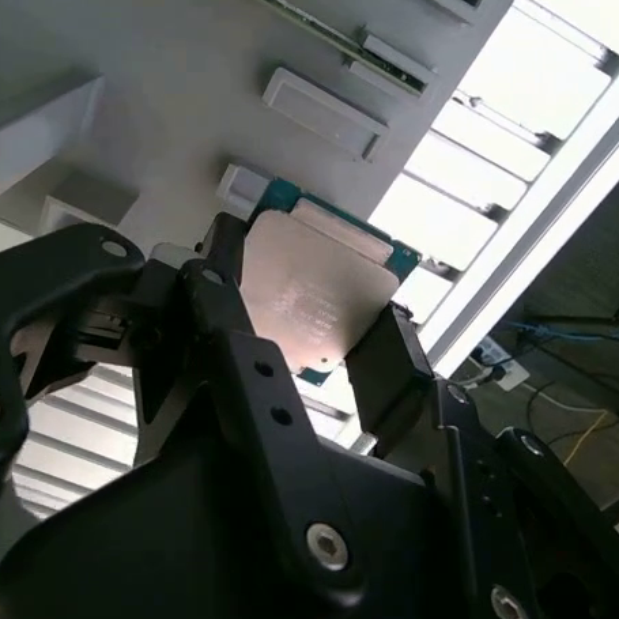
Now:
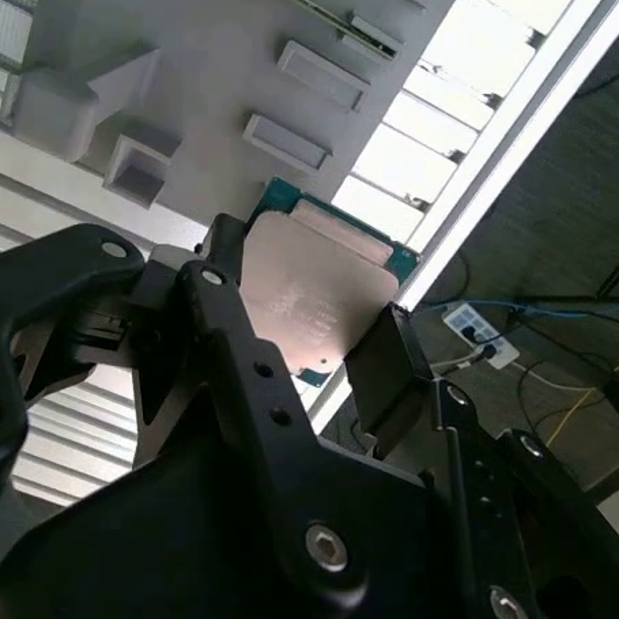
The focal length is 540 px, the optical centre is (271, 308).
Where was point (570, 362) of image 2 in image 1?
[583, 384]
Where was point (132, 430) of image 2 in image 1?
hidden
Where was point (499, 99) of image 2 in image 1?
[558, 142]
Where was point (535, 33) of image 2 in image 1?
[609, 54]
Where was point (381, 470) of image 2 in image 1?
on the gripper
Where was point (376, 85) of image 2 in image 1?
[395, 126]
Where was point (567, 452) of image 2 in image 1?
[581, 474]
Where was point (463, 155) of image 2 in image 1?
[505, 213]
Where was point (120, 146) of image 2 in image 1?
[49, 208]
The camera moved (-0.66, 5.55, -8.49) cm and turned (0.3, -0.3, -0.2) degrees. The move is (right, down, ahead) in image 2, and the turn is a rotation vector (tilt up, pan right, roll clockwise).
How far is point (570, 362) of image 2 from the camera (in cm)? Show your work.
In image 1: (583, 384)
Lens distortion: small
Without the rotation = (583, 384) rotated by (-0.3, 0.3, 0.2) degrees = (587, 388)
Shift in y = 388 − 362 = 26 px
Pixels from centre = 388 − 308 = 80 px
Depth = (focal length × move down − pixels from centre × move ahead) ÷ shift = (540 × 5.55 − 80 × (-8.49)) ÷ 26 = (2997 − (-679.2)) ÷ 26 = 3676.2 ÷ 26 = 141.4 cm
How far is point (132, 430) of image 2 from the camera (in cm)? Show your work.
In image 1: hidden, so can't triangulate
Depth ≈ 51.4 cm
